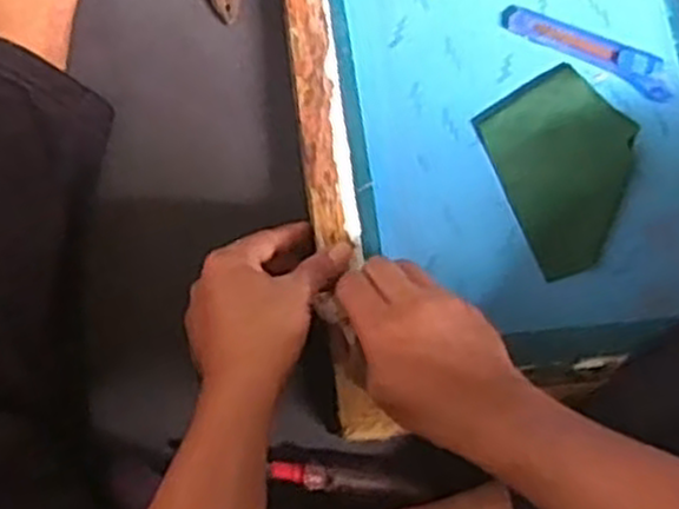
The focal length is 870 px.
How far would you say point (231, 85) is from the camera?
0.657 meters

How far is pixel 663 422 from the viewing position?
0.571m

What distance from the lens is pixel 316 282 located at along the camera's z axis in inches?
23.13

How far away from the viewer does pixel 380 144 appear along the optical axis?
25.97 inches

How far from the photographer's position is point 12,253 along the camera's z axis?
57.2 centimetres

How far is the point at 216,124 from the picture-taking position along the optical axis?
2.140ft

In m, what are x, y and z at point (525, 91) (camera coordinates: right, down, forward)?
(0.140, -0.127, 0.674)

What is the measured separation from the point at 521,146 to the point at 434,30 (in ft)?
0.367

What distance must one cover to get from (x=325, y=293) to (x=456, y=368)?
0.100 metres

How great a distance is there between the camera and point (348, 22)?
2.206ft

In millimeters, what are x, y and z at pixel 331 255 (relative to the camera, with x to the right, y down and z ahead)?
(-7, -1, 600)

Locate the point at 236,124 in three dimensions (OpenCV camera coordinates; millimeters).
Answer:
(-80, -100, 653)

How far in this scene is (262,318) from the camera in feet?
1.768

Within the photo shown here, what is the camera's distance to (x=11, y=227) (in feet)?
1.889

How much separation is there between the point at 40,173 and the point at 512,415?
0.350 metres

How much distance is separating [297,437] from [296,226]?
0.148m
